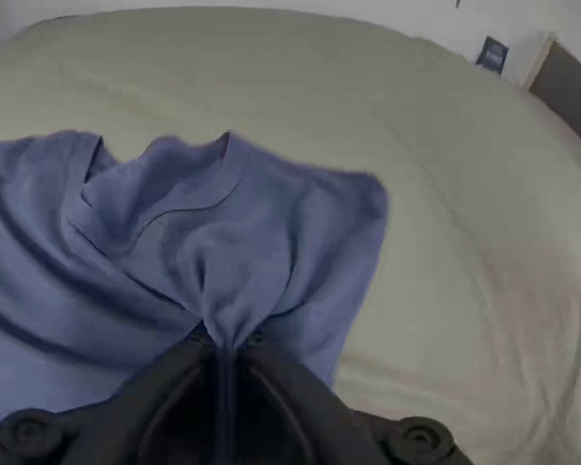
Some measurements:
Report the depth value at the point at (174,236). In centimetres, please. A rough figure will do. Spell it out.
Seventeen centimetres
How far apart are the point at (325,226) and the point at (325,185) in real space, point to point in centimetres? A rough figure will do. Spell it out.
Four centimetres
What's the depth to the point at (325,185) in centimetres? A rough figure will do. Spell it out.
Twenty-one centimetres
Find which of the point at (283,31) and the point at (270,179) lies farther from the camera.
The point at (283,31)
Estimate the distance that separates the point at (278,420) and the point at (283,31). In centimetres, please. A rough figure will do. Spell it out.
Fifty-eight centimetres
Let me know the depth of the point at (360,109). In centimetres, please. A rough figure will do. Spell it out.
Thirty-two centimetres
